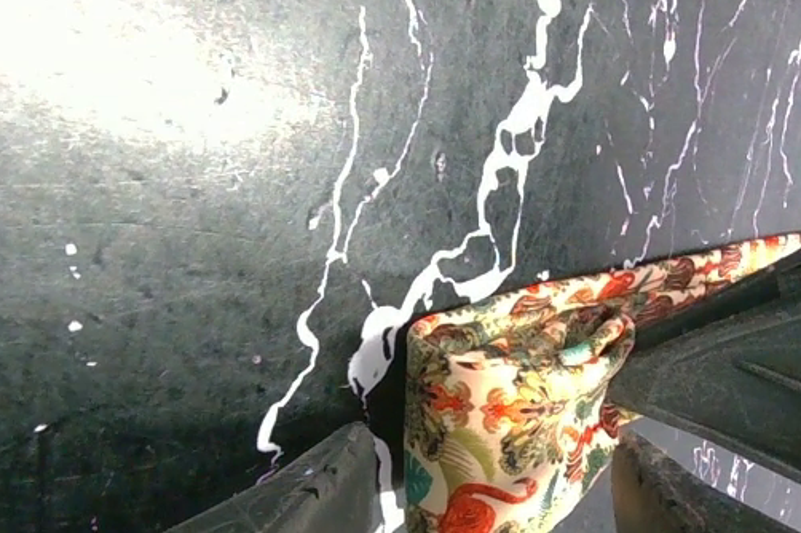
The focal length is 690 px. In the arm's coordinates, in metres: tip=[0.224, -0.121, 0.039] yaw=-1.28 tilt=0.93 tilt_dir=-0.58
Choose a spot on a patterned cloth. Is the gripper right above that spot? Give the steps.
Patterned cloth: at (516, 358)
Spot straight below the gripper: (490, 439)
Offset right in the picture: about 0.009 m
Offset up in the picture: about 0.016 m
Picture right, in the arm's axes = (cos(yaw), sin(yaw)) = (cos(-1.28), sin(-1.28)) = (0.287, -0.958)
Picture up, in the arm's axes = (-sin(yaw), cos(yaw)) = (0.958, 0.287)
Move = offset right * picture right + offset up * picture up = 0.009 * (0.287, -0.958) + 0.016 * (0.958, 0.287) = (0.018, -0.004) m
Goal = tip + move = (0.224, -0.121) + (0.018, -0.004) = (0.242, -0.125) m
Distance to move = sqrt(0.018^2 + (-0.004)^2) = 0.018 m
Lined up (within 0.02 m)? 0.018 < 0.02, so yes
